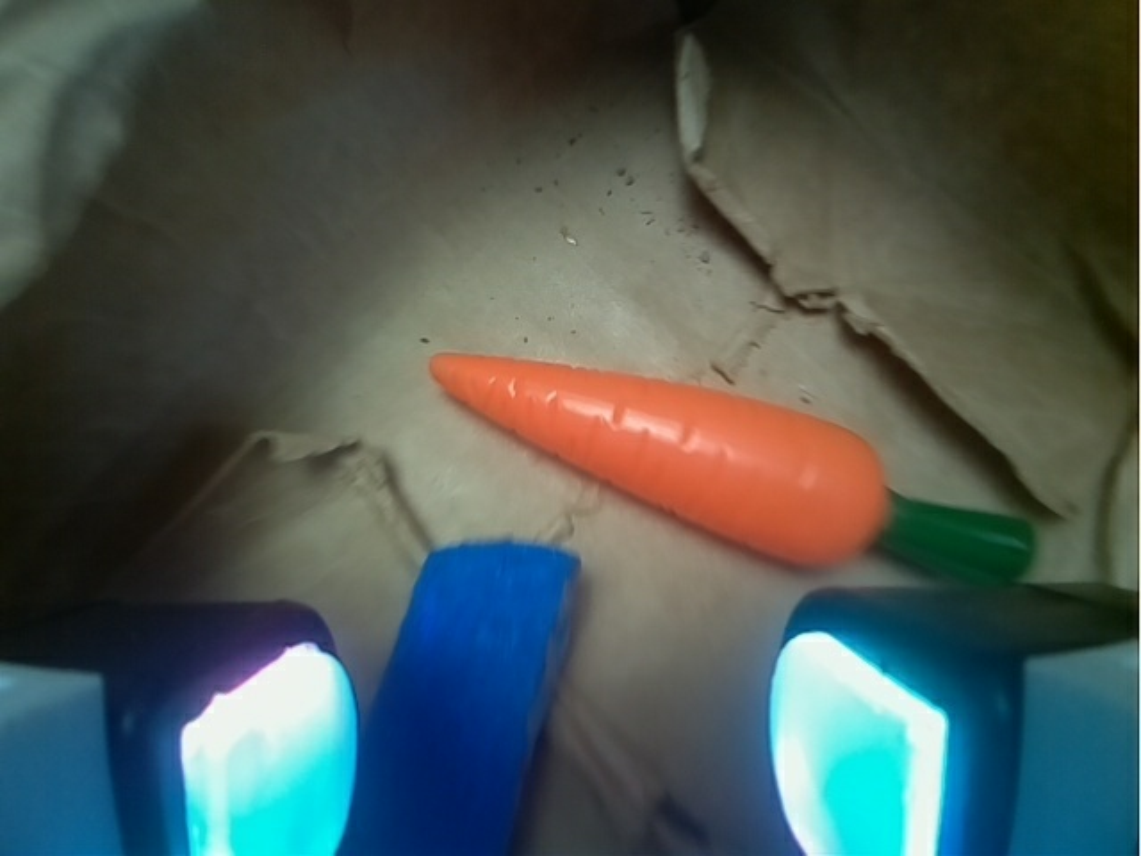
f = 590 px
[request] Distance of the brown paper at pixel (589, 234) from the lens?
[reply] 14.2 cm, roughly.
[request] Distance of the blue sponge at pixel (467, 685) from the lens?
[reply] 9.5 cm, roughly.
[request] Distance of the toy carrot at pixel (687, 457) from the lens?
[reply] 11.4 cm, roughly.
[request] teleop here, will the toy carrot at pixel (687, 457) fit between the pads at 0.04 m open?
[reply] Yes
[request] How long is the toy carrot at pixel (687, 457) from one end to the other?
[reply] Looks like 12.2 cm.
